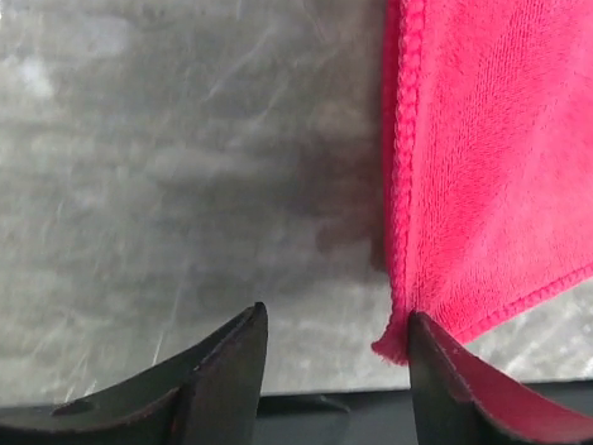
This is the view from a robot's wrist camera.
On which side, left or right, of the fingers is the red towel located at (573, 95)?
right
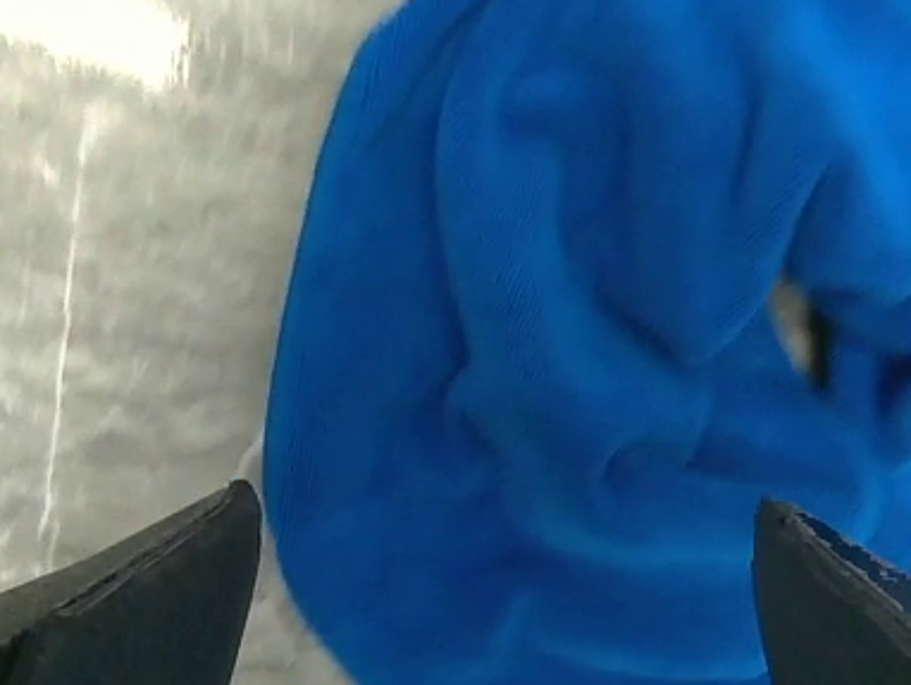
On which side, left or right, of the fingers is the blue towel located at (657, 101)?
right
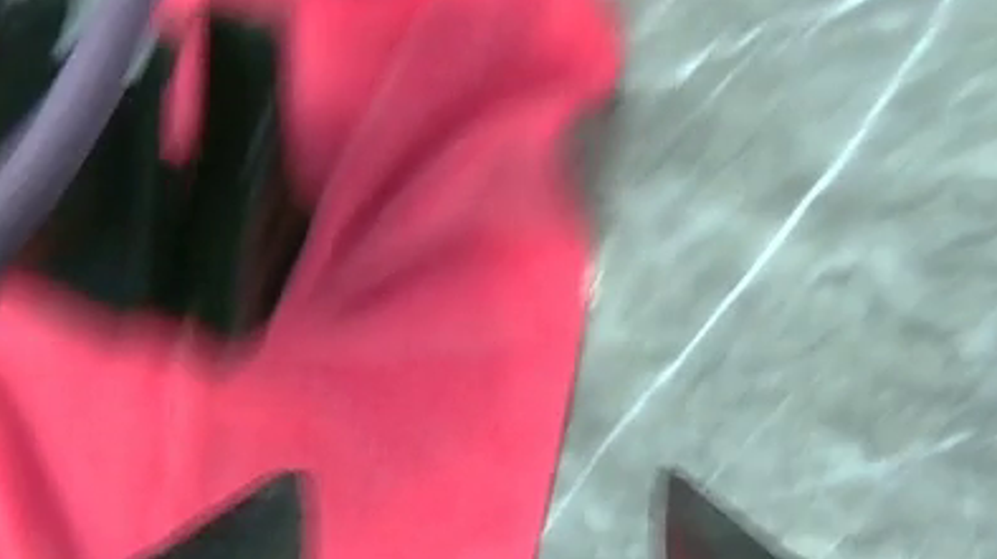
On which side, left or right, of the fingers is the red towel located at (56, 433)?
left
